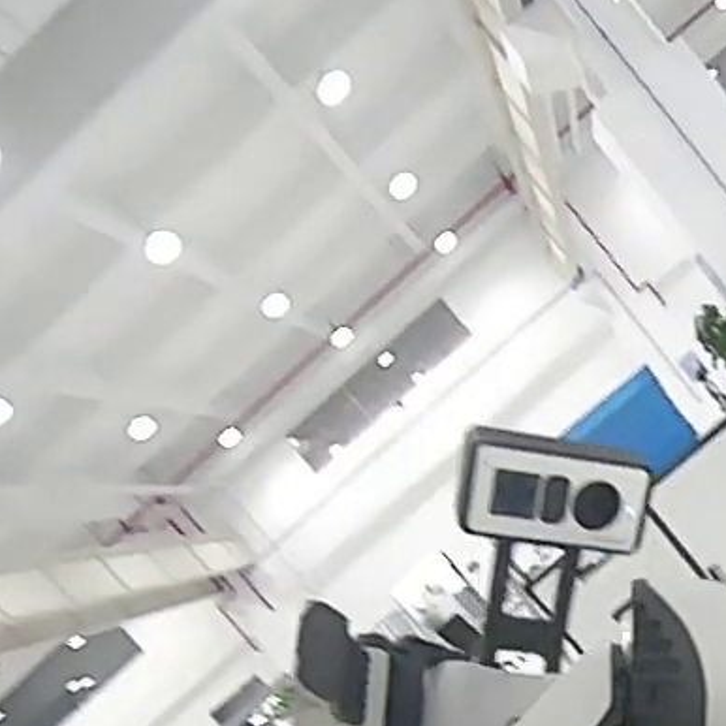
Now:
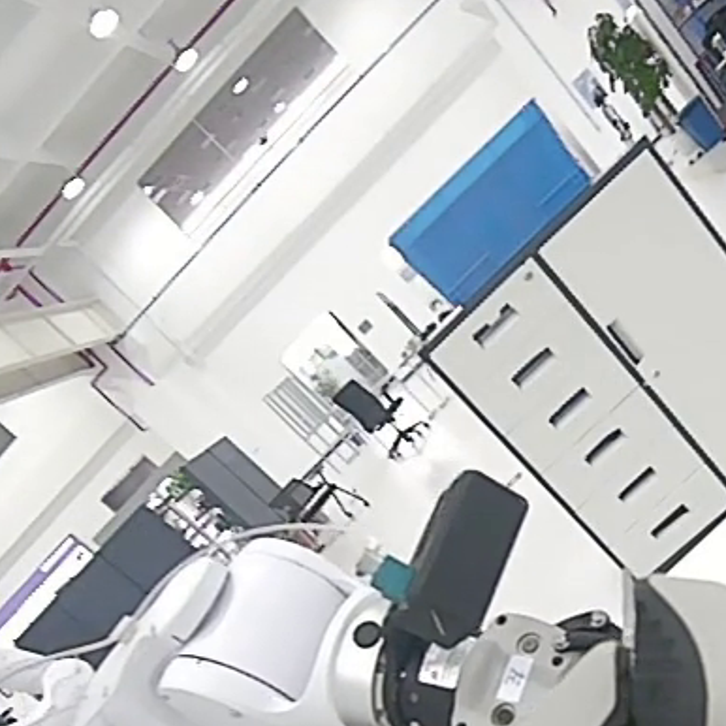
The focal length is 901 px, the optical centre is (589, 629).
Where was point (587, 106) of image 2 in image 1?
[690, 381]
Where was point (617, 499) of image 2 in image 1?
out of view
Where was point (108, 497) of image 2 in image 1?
[216, 712]
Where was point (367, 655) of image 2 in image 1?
out of view
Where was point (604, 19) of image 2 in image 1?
[709, 309]
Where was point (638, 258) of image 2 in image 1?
out of view
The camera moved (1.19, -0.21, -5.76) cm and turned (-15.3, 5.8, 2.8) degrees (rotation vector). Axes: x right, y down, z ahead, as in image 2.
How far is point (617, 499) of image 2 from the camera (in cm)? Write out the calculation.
Match in image 1: out of view, so can't triangulate
Estimated depth ≈ 253.8 cm
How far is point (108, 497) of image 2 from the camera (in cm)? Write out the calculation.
Match in image 1: (216, 712)
Lens distortion: too large to triangulate
Estimated depth ≈ 604.9 cm
